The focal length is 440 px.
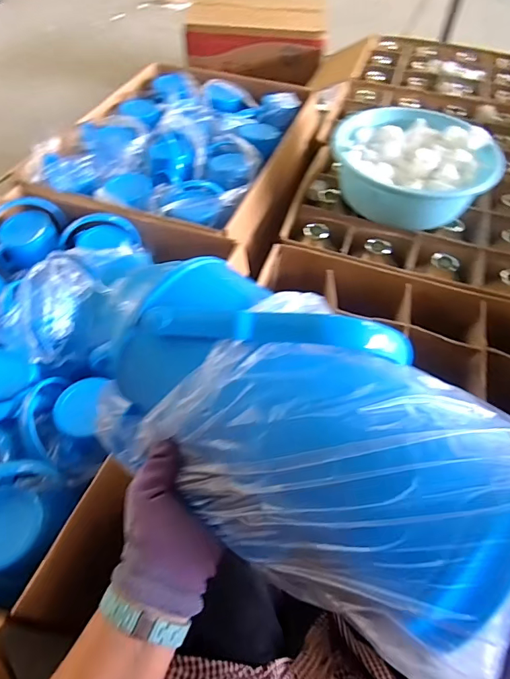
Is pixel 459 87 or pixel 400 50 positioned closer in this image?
pixel 459 87

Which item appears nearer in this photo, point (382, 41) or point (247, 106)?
point (247, 106)

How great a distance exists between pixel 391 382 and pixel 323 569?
5.40 inches

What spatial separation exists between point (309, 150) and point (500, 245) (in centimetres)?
57.1

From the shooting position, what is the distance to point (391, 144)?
40.44 inches

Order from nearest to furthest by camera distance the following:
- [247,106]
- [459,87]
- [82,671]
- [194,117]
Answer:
[82,671] < [194,117] < [247,106] < [459,87]

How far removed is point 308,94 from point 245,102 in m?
0.185

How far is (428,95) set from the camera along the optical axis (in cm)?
146.8

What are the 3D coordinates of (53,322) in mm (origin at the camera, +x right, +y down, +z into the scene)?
(-337, -29, 728)

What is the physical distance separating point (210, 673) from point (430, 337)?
2.130 feet

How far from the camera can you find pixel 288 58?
172.2cm

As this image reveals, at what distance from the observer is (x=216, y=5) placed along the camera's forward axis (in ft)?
7.312

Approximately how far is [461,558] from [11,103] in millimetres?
2719

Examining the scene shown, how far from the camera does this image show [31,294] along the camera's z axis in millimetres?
711

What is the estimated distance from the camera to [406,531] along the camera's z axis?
261 mm

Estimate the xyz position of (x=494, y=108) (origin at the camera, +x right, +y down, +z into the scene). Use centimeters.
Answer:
(78.3, -75.7, 142.5)

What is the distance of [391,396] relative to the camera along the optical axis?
0.283 meters

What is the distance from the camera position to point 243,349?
0.999 ft

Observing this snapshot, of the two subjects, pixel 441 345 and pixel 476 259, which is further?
pixel 476 259

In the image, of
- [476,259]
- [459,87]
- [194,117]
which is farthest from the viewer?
[459,87]

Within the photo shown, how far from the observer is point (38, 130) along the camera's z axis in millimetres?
2171

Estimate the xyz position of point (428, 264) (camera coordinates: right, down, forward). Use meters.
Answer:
(0.398, -0.173, 1.005)

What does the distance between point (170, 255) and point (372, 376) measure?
0.702 m
